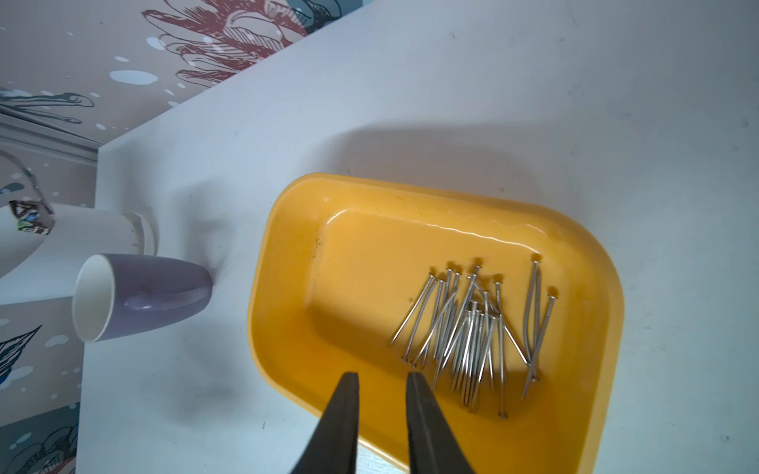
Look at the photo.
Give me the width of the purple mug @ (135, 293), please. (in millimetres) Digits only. 74
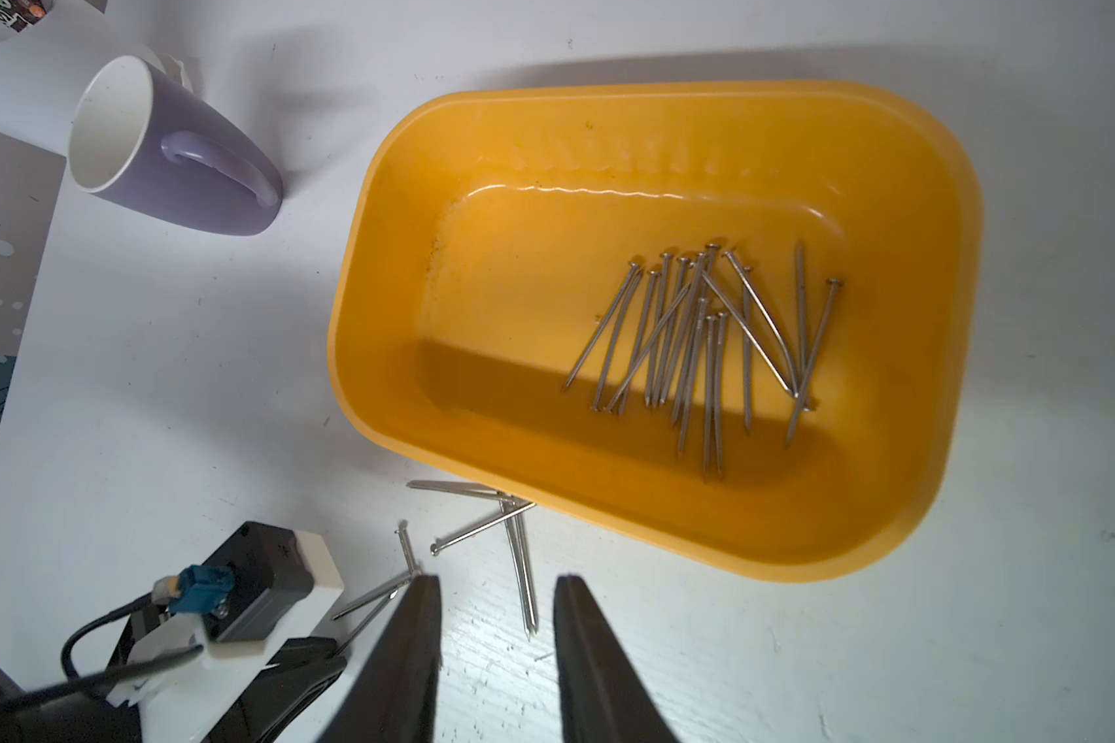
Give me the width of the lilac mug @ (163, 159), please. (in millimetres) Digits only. 74
